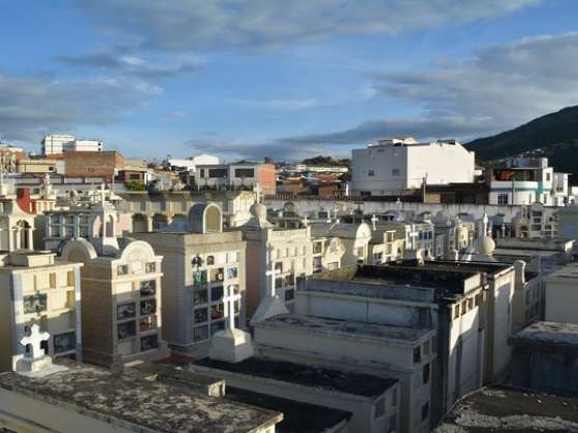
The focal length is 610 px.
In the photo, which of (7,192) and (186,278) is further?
(7,192)

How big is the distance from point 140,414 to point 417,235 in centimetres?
4296

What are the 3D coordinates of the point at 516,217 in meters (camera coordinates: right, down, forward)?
(24.64, 0.06, 67.32)

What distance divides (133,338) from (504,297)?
16710 millimetres

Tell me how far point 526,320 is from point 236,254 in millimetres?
15557

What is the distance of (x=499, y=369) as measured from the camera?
28.5m

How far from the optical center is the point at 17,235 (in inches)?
1250

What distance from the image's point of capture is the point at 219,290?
1217 inches

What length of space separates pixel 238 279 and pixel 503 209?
50.5 m

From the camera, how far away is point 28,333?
71.9 feet

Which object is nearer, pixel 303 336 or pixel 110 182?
pixel 303 336

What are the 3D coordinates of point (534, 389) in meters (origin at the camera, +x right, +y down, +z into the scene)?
(7.89, 5.57, 20.02)

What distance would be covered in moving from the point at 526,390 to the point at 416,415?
4455 millimetres

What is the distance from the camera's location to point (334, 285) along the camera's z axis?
78.4 ft

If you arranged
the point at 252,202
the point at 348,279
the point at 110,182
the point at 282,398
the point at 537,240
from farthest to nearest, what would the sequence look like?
the point at 110,182 → the point at 252,202 → the point at 537,240 → the point at 348,279 → the point at 282,398

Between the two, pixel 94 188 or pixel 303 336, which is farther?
pixel 94 188

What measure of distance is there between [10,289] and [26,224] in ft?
39.4

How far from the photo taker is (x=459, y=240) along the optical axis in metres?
59.7

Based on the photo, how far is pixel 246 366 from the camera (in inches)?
786

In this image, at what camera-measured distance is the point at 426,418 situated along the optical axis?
21.3 meters

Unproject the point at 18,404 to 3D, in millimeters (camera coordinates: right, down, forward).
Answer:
(-6055, 4210, 13553)

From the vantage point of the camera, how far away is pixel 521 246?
43.7 metres

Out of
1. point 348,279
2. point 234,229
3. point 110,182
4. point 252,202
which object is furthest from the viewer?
point 110,182
